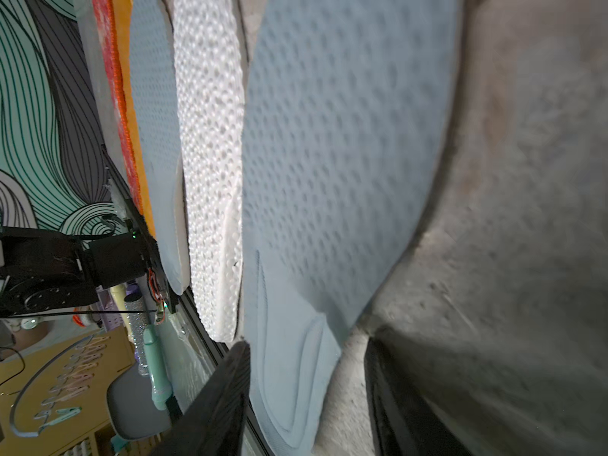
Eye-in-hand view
The camera's distance to the point at (304, 30) comes out to 2.7in.
In terms of distance to the camera, between the point at (453, 298) and the point at (216, 135) the larger belongs to the point at (216, 135).
The camera sees the point at (260, 306) at a depth of 5.4in.
The point at (239, 216) lies at roughly 5.4in from the camera.
The segment joining the point at (260, 306) and the point at (246, 157) has a length of 2.9in.
